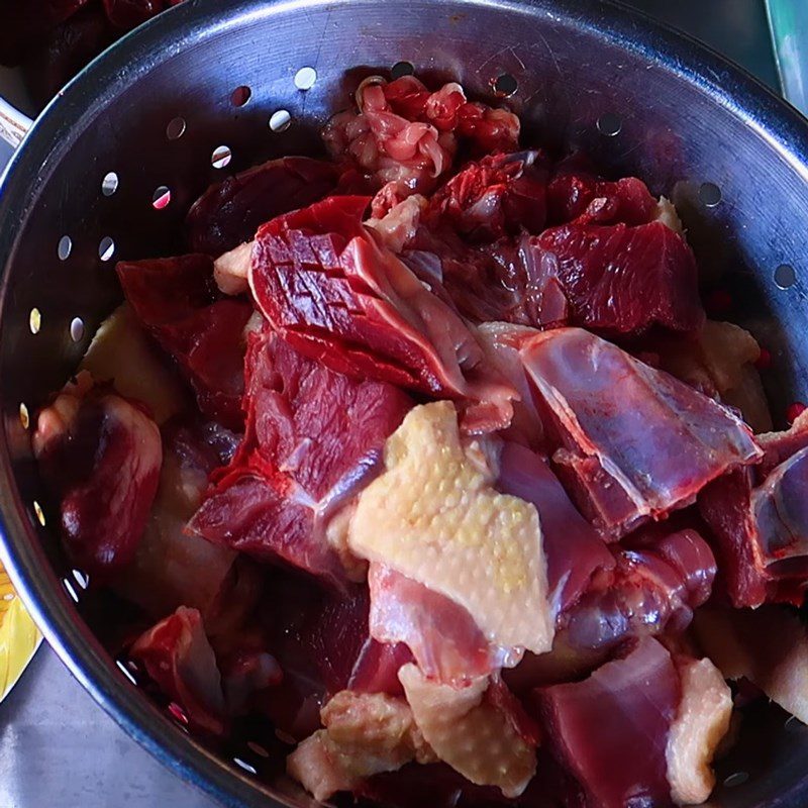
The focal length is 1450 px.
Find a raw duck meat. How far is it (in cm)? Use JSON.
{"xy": [369, 311], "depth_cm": 31.8}
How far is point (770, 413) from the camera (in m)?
0.37
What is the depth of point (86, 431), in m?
0.33
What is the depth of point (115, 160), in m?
0.34
